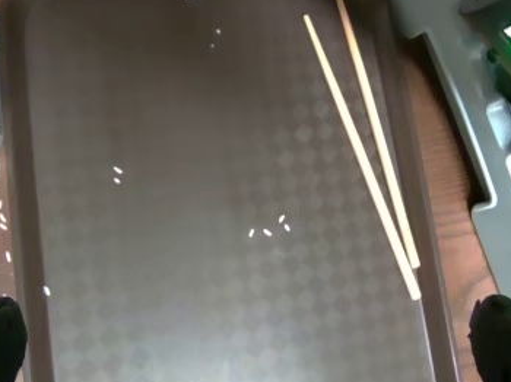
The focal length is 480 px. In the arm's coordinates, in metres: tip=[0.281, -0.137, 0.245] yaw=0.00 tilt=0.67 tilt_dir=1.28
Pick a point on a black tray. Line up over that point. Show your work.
Black tray: pixel (203, 320)
Spot straight below the gripper: (170, 263)
Offset right in the image ~ 0.025 m
Offset up in the image ~ -0.039 m
Image right, in the arm's axes = (cos(yaw), sin(yaw)) = (cos(0.00), sin(0.00)) = (1.000, 0.000)
Image up, in the arm's axes = (-sin(yaw), cos(yaw)) = (0.000, 1.000)
Move = offset right * image right + offset up * image up = 0.025 * (1.000, 0.000) + (-0.039) * (0.000, 1.000) = (0.025, -0.039) m
New position = tip + move = (0.281, -0.137) + (0.025, -0.039) = (0.306, -0.176) m
Distance to move = sqrt(0.025**2 + (-0.039)**2) = 0.046 m
Lined up to begin with (within 0.02 m)? 0.046 >= 0.02, so no
